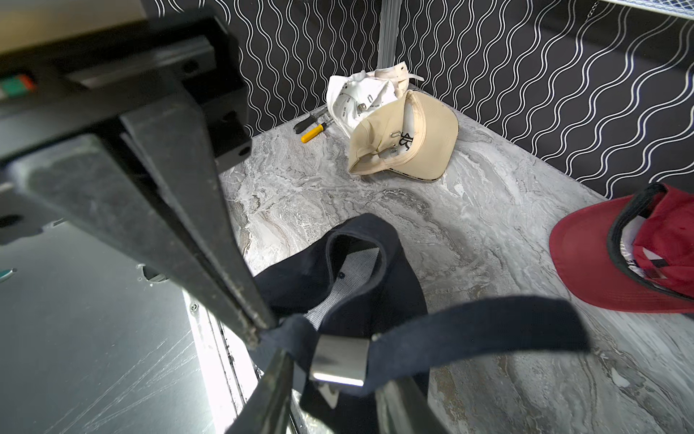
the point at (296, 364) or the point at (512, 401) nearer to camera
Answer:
The point at (296, 364).
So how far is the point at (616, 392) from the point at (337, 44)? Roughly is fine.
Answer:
915 millimetres.
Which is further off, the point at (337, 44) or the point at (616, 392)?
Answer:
The point at (337, 44).
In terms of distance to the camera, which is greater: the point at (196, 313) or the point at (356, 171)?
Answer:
The point at (356, 171).
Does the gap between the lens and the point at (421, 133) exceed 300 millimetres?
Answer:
Yes.
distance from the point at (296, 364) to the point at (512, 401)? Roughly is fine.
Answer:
409 millimetres.
